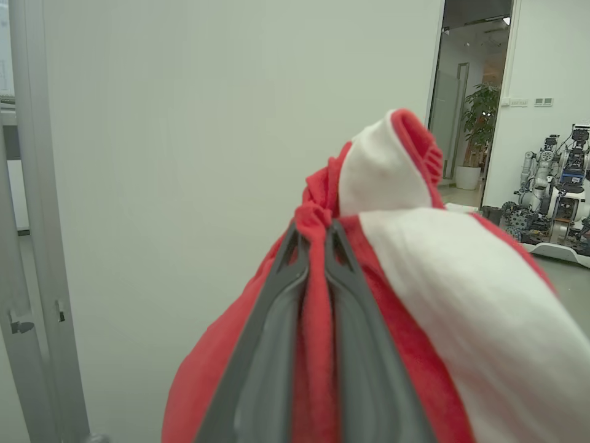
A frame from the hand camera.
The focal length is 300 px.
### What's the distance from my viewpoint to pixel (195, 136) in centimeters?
48.4 centimeters.

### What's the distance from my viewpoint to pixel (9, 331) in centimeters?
39.7 centimeters.

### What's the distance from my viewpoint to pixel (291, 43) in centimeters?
49.7 centimeters.

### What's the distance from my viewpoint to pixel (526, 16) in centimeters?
282.8 centimeters.

